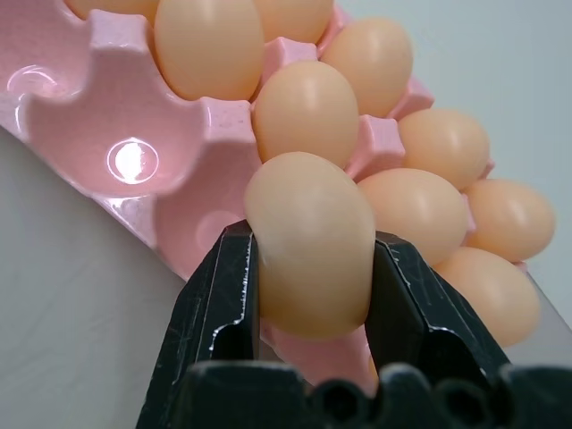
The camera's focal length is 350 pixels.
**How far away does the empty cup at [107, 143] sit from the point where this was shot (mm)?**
Approximately 124 mm.

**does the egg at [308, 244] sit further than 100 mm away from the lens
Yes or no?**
No.

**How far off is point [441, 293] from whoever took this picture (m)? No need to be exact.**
Approximately 0.07 m.

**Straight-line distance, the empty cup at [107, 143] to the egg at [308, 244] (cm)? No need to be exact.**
Approximately 9 cm.

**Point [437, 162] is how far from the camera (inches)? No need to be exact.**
Approximately 6 in.

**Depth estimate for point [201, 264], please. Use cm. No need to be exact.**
Approximately 8 cm.

